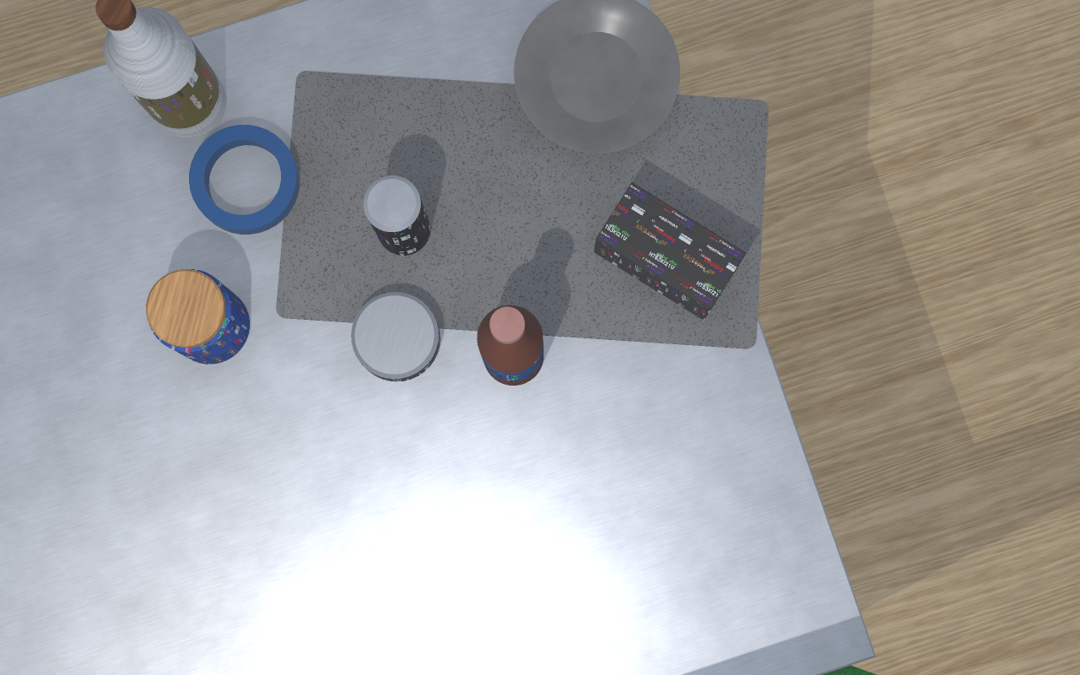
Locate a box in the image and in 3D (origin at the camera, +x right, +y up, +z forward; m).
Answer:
(667, 251), at (0.121, 0.082, 1.646)

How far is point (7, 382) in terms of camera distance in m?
1.71

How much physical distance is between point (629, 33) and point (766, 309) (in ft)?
3.13

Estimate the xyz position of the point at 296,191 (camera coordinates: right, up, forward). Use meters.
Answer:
(-0.241, 0.145, 1.721)

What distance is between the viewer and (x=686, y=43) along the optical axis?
2678mm

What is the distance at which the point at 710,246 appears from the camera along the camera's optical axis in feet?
5.40

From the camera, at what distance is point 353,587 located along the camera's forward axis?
168.5cm

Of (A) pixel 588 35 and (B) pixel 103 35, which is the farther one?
(B) pixel 103 35

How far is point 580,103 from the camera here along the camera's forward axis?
5.701ft

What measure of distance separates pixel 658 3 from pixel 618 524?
122.1 centimetres

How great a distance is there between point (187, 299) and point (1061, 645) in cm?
153.7

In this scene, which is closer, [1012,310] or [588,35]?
[588,35]

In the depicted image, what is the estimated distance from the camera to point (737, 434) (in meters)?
1.70

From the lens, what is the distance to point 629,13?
1.74 m

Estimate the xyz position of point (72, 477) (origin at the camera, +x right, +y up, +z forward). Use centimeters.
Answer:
(-45.9, -13.8, 170.1)

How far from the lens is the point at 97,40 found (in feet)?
8.81

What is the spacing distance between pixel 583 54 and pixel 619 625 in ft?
1.86

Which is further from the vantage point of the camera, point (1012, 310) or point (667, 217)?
point (1012, 310)
